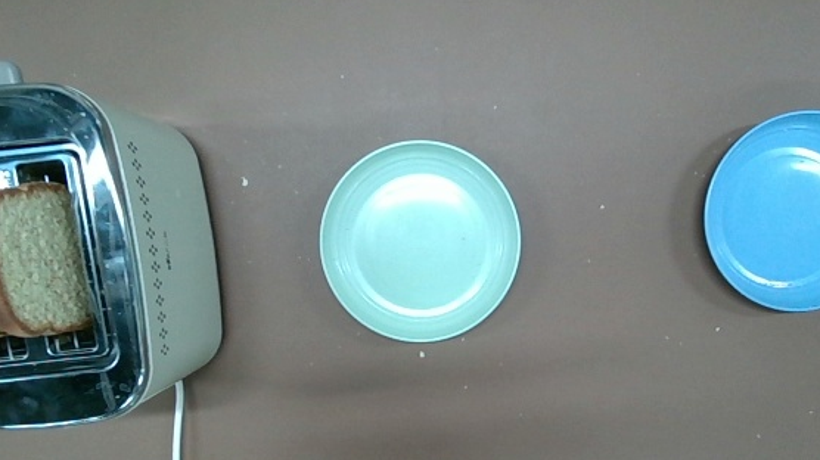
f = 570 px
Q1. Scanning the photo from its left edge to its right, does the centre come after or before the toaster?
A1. after

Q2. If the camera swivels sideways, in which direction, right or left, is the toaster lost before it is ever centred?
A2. right

